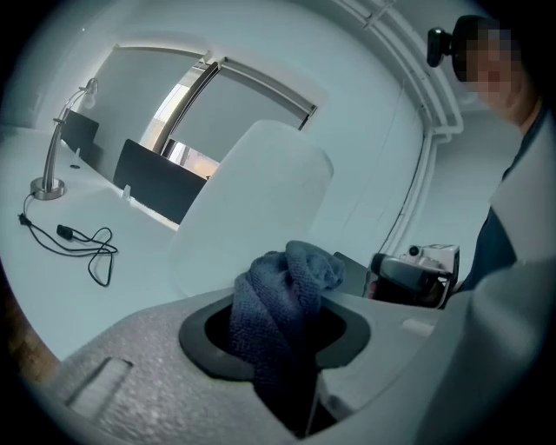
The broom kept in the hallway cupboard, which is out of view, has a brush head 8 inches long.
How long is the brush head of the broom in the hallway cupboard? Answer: 8 inches
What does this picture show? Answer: A wide-angle view of a white room with a blue cloth held up close, a white desk with a lamp and a cable, window blinds, and a person wearing a head-mounted device at the right.
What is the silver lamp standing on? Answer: A white desk
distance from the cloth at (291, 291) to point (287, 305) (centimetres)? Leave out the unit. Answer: 0.9
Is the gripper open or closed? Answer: It looks partly open, with a bunched-up piece of fabric between its jaws.
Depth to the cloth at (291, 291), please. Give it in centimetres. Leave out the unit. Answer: 8.0
